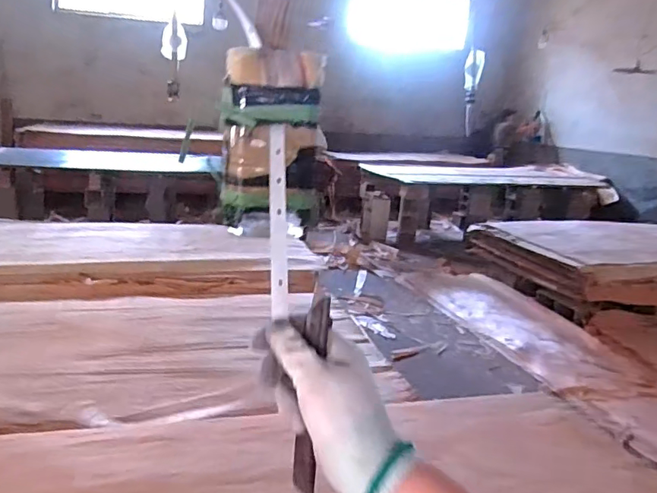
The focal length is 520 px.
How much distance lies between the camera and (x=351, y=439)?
0.335 m

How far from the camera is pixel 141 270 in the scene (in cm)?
267.2

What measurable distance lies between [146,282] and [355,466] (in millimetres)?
2527

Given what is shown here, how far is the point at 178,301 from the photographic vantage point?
2.479 meters

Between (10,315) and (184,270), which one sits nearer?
(10,315)

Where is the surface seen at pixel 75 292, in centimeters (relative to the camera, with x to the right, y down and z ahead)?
(-128.6, 22.8, 251.1)

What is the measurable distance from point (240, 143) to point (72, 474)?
30.11 inches

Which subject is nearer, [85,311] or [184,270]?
[85,311]

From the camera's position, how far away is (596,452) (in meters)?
1.259

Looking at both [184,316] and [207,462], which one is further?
[184,316]

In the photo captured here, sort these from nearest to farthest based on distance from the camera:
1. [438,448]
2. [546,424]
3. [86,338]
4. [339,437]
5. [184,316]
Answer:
1. [339,437]
2. [438,448]
3. [546,424]
4. [86,338]
5. [184,316]

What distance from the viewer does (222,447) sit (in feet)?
3.346

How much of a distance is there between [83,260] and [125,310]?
20.11 inches

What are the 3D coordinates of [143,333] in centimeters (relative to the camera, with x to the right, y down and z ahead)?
(-83.2, 38.6, 224.8)

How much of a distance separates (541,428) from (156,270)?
1.997 meters

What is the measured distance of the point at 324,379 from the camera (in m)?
0.347

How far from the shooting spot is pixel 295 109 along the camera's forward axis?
1.564 feet

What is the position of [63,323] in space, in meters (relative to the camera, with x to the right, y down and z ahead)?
(-1.204, 0.345, 2.243)

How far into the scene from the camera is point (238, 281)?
9.287ft

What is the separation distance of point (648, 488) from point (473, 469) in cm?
33.3

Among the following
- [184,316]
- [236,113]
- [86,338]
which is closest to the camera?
[236,113]

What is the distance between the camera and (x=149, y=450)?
1003 mm

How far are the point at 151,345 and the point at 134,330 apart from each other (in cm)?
14.7
